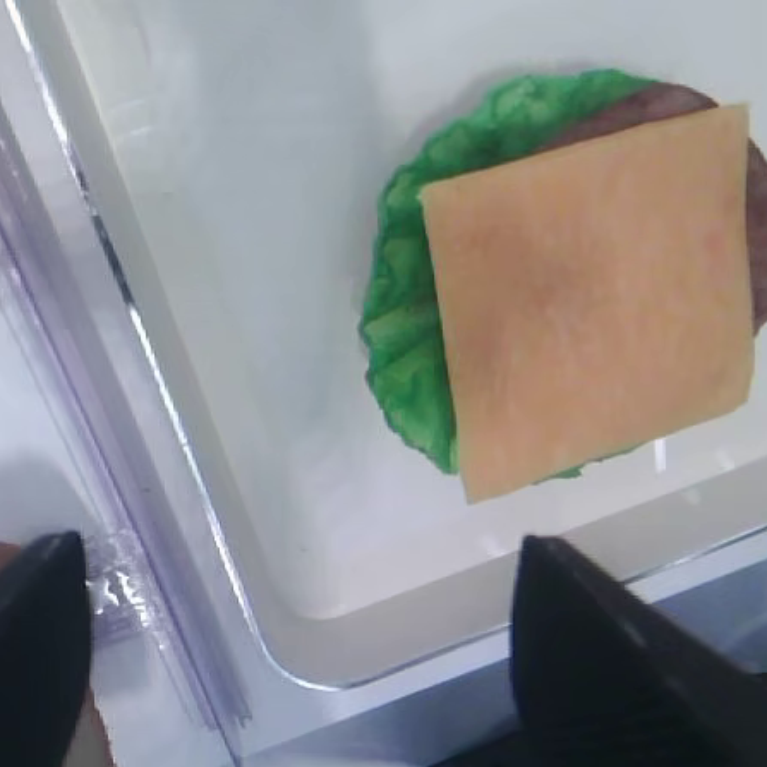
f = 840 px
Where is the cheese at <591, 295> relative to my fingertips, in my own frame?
Right: 7.4 cm / up: 1.1 cm / forward: 10.1 cm
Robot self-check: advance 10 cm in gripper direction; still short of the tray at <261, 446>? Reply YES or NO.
YES
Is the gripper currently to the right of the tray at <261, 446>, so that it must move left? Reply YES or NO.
YES
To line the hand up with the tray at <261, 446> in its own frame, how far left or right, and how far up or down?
Left: 1.1 cm / down: 4.9 cm
